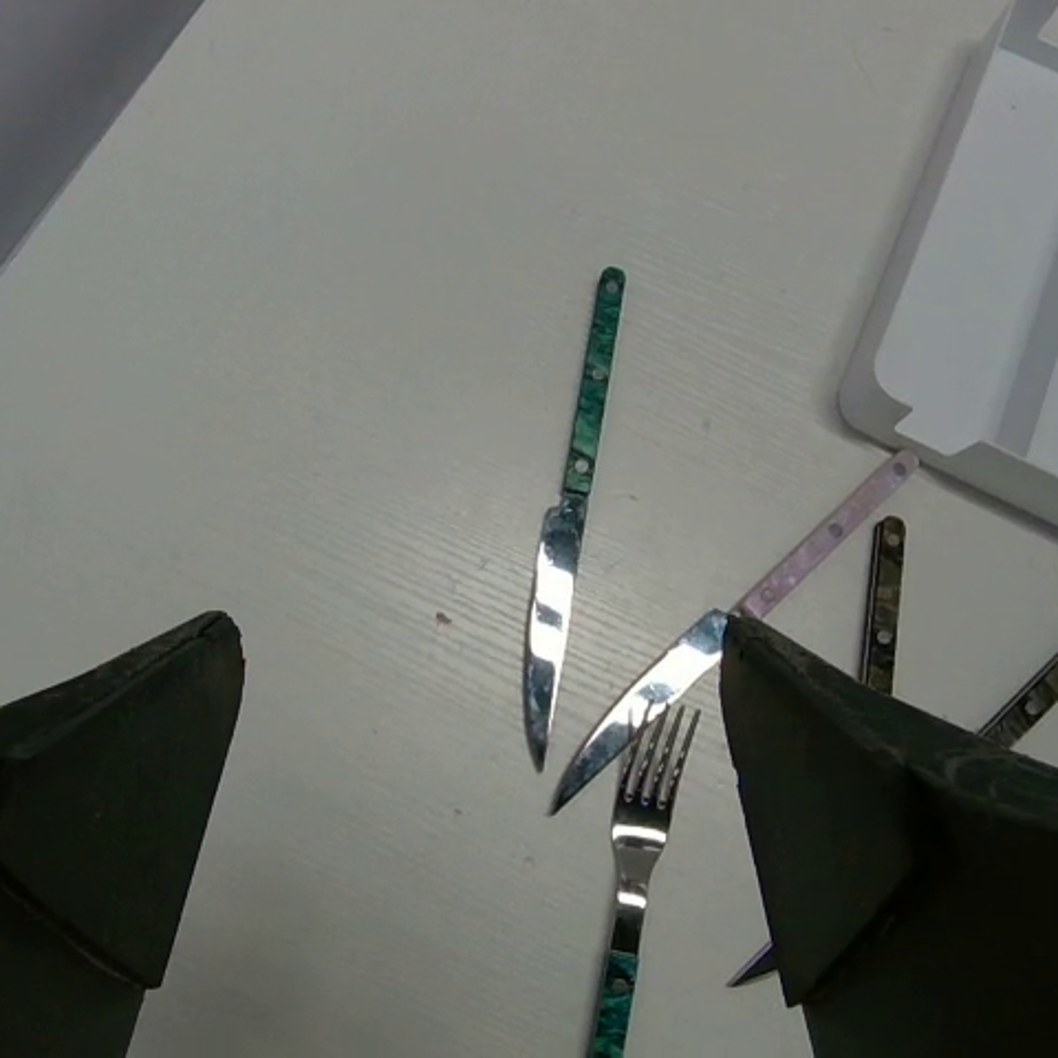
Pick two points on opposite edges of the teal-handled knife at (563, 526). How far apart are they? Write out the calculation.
Physical span ≈ 22.4 cm
Edges: (527, 746), (606, 270)
Apparent span = √((606 - 527)² + (746 - 270)²) = 483 px
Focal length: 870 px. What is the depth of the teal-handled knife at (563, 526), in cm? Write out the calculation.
Depth = focal length × physical span / apparent span = 870 × 22.4 / 483 = 40.3 cm
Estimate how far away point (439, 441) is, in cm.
39.0
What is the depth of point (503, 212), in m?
0.424
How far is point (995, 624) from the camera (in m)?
0.393
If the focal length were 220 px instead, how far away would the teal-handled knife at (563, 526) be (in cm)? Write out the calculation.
Depth = focal length × physical span / apparent span = 220 × 22.4 / 483 = 10.2 cm
